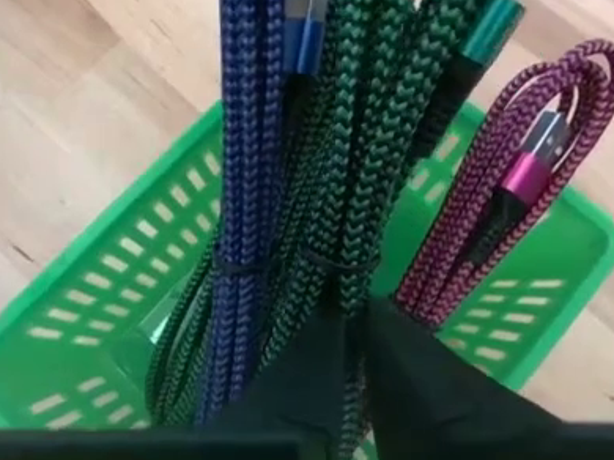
tool tip to the green basket located at (43, 341), distance please
I need it in cm. It measures 9.4 centimetres.
